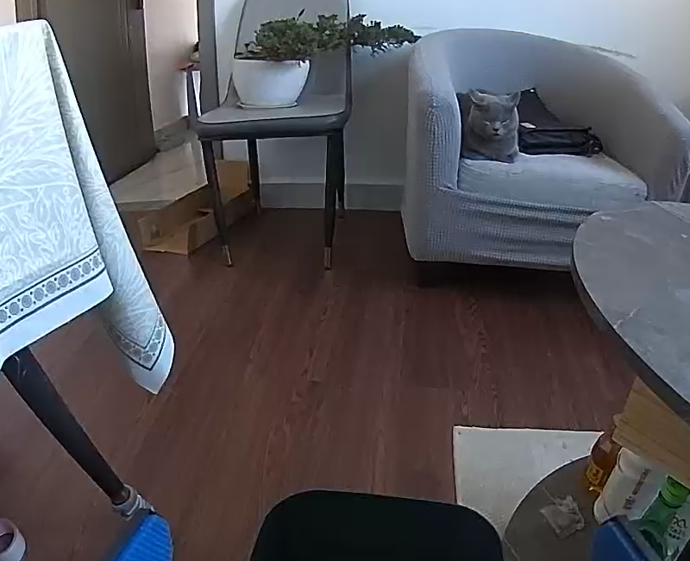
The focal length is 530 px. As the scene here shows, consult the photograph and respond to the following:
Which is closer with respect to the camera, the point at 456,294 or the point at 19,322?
the point at 19,322

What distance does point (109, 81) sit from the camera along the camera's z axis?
234.4cm

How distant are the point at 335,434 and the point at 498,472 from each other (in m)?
0.30

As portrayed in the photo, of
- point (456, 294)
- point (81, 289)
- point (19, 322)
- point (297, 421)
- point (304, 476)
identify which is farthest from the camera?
point (456, 294)

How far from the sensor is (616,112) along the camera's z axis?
50.94 inches

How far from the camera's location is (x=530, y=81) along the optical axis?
5.033 feet

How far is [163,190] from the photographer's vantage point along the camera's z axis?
2.23 m

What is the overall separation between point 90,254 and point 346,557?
0.41m

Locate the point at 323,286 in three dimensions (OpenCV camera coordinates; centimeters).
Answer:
(-5.8, 1.7, 141.0)

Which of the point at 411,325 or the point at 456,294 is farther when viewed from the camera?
the point at 456,294

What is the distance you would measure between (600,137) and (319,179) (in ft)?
3.19

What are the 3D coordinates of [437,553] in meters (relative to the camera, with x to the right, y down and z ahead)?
(0.093, 0.274, 0.479)

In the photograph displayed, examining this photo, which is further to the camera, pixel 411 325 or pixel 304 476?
pixel 411 325

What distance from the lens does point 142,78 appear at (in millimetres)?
2597

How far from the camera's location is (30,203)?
0.41 meters

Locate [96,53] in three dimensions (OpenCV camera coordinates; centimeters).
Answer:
(-119.1, -113.0, 219.4)

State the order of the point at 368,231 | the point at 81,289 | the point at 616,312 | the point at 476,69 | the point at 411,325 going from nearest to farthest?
the point at 616,312
the point at 81,289
the point at 411,325
the point at 476,69
the point at 368,231

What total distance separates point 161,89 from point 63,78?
8.633 feet

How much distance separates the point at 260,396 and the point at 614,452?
67.8cm

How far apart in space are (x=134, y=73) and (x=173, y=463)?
2337mm

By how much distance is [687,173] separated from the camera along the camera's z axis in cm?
109.0

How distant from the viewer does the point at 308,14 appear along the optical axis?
1526 mm

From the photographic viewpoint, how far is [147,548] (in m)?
0.09
